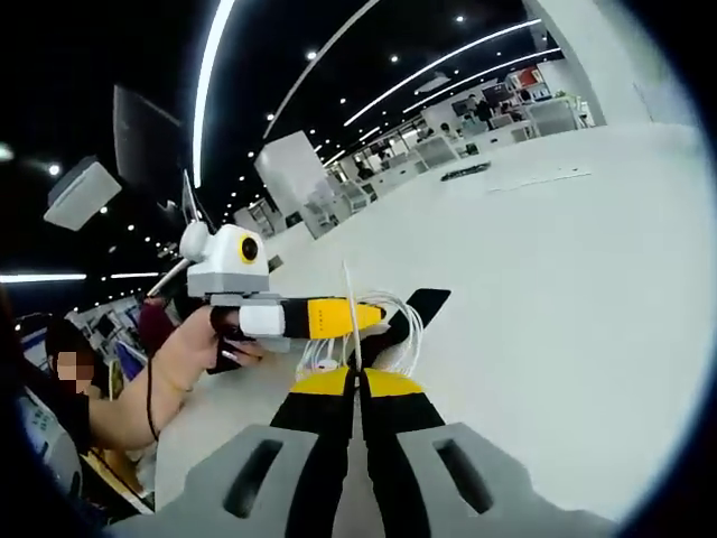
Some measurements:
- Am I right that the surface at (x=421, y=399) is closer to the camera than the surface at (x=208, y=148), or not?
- Yes.
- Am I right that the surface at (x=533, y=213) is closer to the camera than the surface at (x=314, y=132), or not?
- Yes.
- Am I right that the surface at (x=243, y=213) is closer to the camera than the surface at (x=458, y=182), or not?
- No.
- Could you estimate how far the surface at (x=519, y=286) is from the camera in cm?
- Around 13.4 centimeters.
